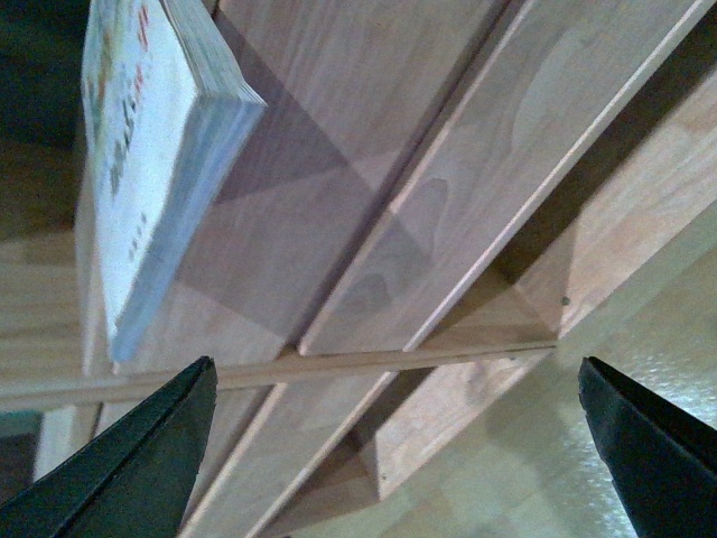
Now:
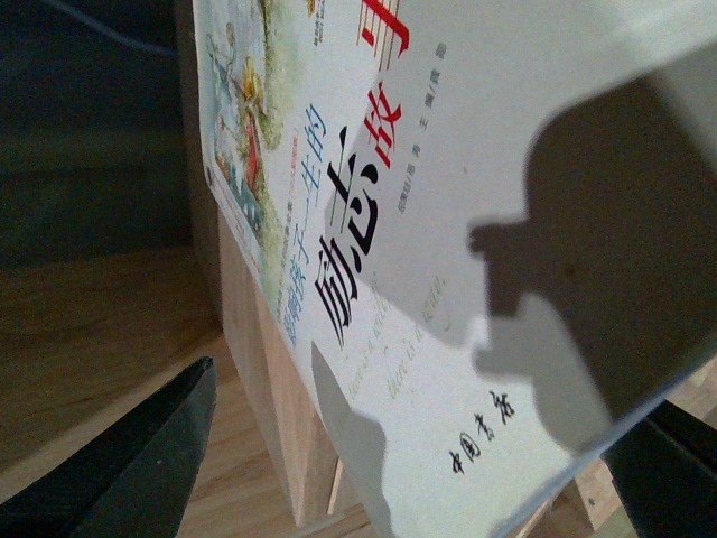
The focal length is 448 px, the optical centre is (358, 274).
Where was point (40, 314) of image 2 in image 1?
out of view
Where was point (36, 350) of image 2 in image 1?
out of view
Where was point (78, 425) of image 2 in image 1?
out of view
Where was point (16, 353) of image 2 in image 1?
out of view
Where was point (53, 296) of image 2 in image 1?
out of view
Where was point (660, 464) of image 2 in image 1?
on the gripper
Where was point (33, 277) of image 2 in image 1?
out of view
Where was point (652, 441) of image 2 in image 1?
on the gripper
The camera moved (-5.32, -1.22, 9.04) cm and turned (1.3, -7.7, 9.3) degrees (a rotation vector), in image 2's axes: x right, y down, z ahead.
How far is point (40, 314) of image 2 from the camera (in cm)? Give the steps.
Match in image 1: out of view, so can't triangulate
Depth by eye ≈ 35.3 cm
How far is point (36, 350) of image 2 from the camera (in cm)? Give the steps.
Match in image 1: out of view, so can't triangulate
Depth by eye ≈ 32.1 cm
